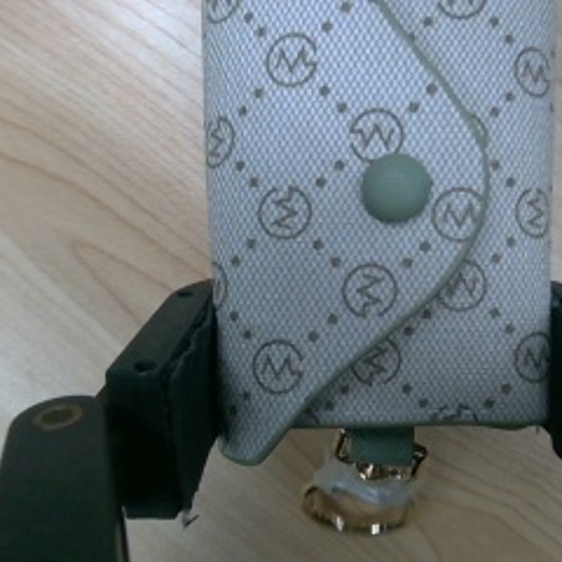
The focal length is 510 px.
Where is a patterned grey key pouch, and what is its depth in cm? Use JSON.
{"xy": [378, 99], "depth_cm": 7.6}
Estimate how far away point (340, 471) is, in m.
0.108
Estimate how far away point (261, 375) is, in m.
0.083
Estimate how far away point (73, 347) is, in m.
0.131
